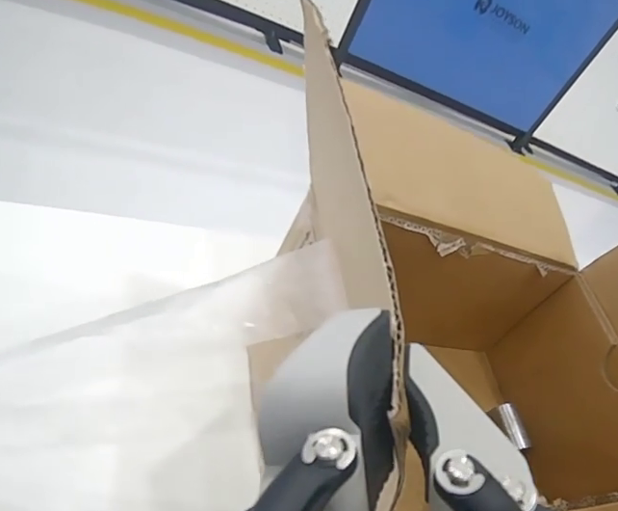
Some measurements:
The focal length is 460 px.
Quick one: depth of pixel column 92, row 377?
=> Approximately 35 centimeters.
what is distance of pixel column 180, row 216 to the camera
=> Approximately 145 centimeters.
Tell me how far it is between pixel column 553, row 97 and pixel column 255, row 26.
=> Approximately 190 centimeters.
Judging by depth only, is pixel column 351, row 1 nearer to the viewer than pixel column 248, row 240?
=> No.
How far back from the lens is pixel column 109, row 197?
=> Approximately 140 centimeters.
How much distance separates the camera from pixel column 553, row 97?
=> Approximately 297 centimeters.
